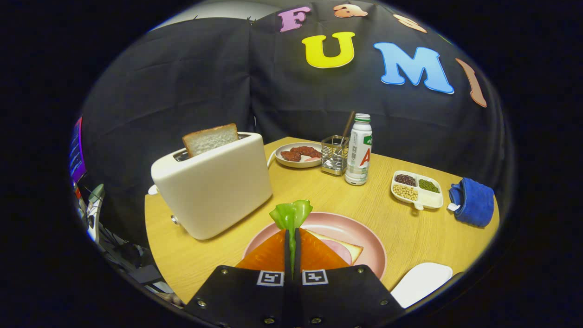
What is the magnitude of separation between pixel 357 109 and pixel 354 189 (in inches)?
18.37

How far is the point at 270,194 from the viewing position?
1.131ft

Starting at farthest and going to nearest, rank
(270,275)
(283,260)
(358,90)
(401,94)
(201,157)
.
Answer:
1. (358,90)
2. (401,94)
3. (201,157)
4. (283,260)
5. (270,275)

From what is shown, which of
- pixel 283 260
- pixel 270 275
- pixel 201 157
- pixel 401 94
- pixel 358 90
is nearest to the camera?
pixel 270 275

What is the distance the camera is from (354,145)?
1.107ft

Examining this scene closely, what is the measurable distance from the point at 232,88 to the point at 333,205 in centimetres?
100.8

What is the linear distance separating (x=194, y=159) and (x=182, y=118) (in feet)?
2.46

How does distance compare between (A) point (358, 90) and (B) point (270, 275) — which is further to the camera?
(A) point (358, 90)

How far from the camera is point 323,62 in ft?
2.00

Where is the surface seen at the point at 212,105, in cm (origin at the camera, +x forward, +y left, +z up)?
(80.1, 49.4, 43.0)

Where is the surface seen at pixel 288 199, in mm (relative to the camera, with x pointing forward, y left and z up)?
(361, 9, -98)

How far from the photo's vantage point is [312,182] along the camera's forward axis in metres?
0.42

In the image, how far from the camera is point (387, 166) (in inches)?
18.06

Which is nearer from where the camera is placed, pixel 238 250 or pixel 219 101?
pixel 238 250

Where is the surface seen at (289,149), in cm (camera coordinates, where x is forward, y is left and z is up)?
(60.4, 0.8, 6.5)

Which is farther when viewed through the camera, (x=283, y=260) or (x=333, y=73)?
(x=333, y=73)

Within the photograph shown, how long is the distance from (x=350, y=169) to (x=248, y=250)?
1.038ft

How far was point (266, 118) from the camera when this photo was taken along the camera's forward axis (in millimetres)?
1014

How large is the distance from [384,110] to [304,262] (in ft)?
2.27

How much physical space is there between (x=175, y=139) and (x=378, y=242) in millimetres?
999

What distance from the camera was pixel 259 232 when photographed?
21.4 centimetres

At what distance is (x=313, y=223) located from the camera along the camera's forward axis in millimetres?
254

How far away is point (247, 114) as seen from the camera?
1024 mm
